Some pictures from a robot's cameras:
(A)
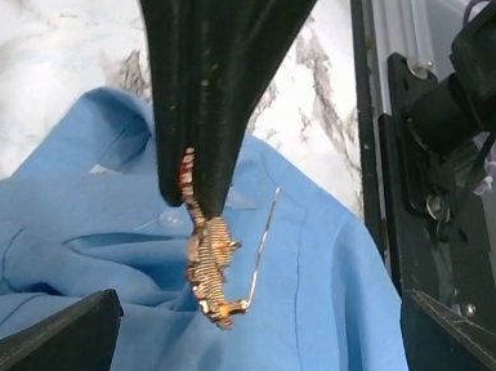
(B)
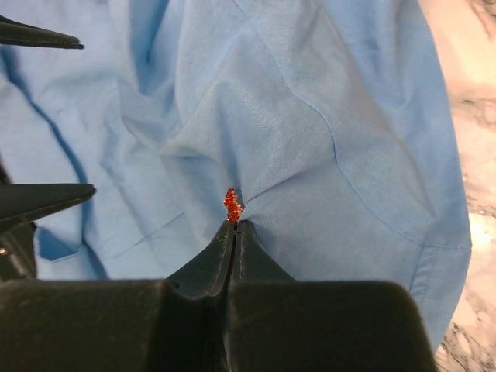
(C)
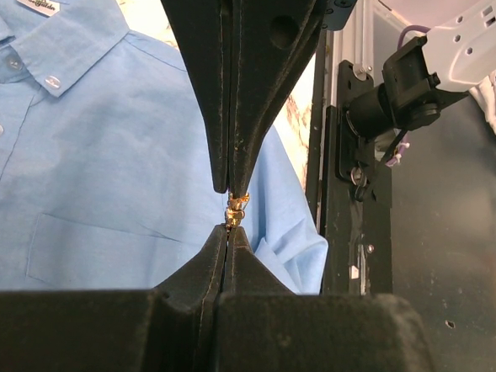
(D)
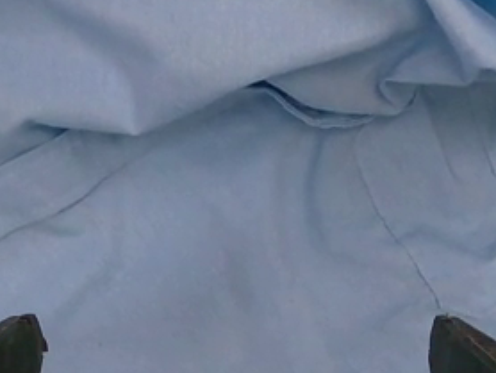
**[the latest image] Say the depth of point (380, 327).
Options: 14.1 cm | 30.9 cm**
30.9 cm

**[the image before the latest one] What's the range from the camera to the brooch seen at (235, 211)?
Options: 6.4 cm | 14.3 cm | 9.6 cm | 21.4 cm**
14.3 cm

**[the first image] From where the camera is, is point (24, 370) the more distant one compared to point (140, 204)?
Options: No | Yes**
No

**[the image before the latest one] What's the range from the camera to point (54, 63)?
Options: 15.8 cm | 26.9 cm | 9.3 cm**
26.9 cm

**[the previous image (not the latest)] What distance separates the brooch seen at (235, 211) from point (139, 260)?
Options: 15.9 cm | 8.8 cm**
15.9 cm

